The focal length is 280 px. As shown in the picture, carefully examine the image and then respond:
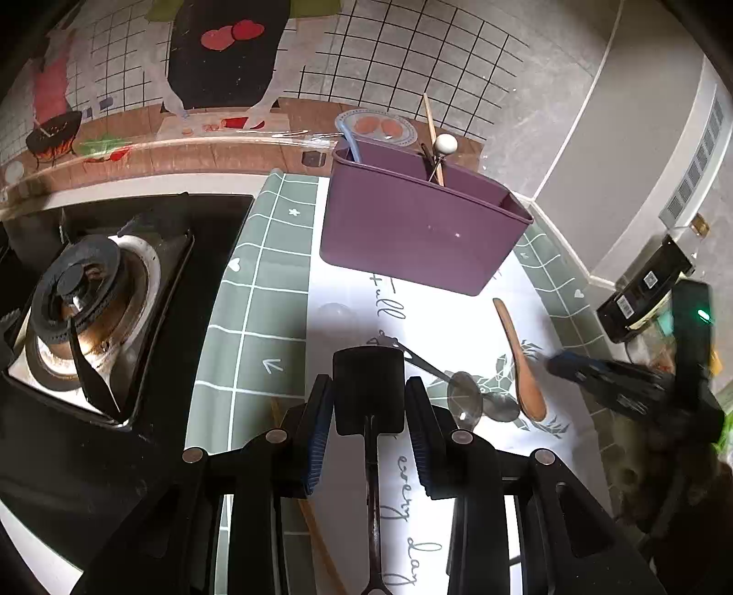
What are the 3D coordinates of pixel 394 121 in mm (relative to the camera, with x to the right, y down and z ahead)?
(37, -262, 328)

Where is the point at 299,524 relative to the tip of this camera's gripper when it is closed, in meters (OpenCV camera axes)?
(-0.041, 0.096, 0.000)

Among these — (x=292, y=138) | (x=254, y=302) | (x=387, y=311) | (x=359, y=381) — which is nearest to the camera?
(x=359, y=381)

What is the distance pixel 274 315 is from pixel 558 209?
466 mm

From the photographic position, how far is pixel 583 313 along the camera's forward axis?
313 millimetres

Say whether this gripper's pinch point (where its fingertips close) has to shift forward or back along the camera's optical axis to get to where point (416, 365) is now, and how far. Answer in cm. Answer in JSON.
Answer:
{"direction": "forward", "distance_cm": 9.5}

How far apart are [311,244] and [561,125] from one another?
455 mm

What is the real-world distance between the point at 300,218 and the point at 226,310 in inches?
5.81

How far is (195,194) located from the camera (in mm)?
292

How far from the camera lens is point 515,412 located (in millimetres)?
217

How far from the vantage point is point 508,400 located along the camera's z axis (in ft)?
0.73

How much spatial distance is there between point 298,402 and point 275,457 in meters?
0.12

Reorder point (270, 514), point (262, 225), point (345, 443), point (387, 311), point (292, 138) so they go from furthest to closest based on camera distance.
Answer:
1. point (292, 138)
2. point (262, 225)
3. point (387, 311)
4. point (345, 443)
5. point (270, 514)

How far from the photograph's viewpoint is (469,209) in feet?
0.71

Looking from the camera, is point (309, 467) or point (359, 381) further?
point (359, 381)

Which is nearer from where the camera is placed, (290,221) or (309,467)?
(309,467)

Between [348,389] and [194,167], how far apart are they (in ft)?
1.33

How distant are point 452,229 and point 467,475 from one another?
21.2cm

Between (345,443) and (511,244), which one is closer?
(345,443)

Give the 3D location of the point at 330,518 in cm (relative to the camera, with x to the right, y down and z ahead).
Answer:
(-2.3, 12.9, 13.8)

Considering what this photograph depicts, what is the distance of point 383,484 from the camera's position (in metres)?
0.16

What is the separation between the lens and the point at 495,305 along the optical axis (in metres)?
0.30

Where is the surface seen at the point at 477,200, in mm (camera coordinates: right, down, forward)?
(90, -90, 208)

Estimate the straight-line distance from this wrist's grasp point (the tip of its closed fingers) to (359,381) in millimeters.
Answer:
7

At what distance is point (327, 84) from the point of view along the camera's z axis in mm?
277

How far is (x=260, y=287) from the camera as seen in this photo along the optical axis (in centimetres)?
23.2

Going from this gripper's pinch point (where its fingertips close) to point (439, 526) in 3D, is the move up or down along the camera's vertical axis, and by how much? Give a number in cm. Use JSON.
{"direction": "down", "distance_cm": 11.4}
